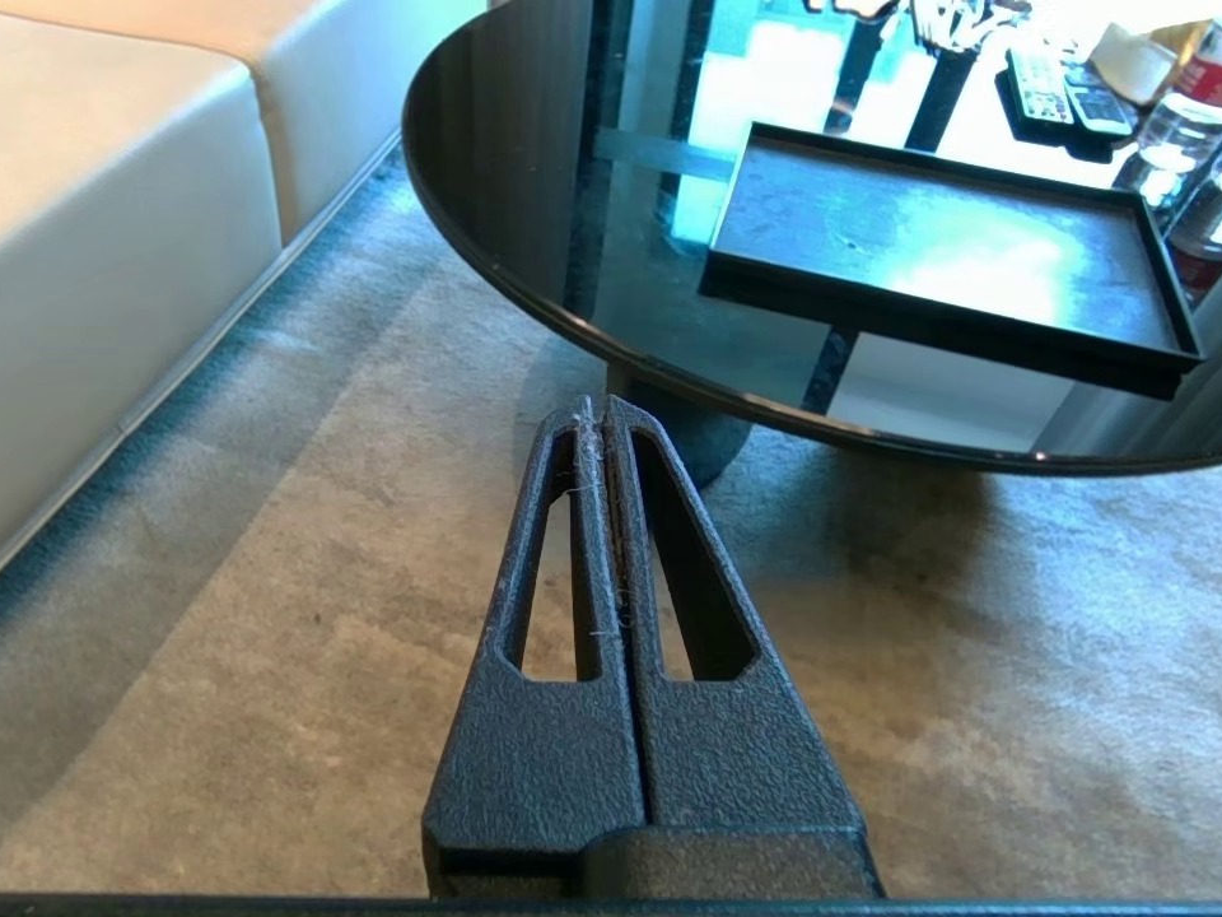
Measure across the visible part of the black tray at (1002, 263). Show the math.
True span ≈ 35.8 cm
Edges: (725, 202), (1183, 303)
Apparent span = √((1183 - 725)² + (303 - 202)²) = 469 px
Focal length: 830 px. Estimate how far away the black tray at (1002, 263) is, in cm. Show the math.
Distance from the camera = focal length × true span / apparent span = 830 × 35.8 / 469 = 63.4 cm
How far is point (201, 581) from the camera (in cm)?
95.8
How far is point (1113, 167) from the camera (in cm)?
81.7
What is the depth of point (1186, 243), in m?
0.718
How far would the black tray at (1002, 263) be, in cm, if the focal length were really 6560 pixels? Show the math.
Distance from the camera = focal length × true span / apparent span = 6560 × 35.8 / 469 = 500.7 cm
